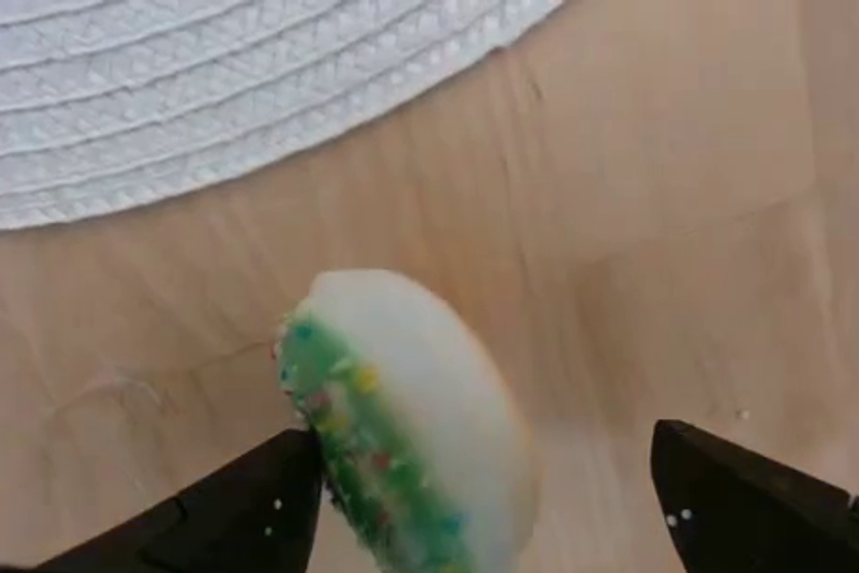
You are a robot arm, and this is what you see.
<question>Along the gripper frame's vertical axis, how far is the tiny green-frosted donut at x=388, y=375 from where the gripper points?</question>
<answer>2.0 cm up</answer>
<question>Please say whether the tiny green-frosted donut at x=388, y=375 lies to the right of the robot's hand.</question>
<answer>No</answer>
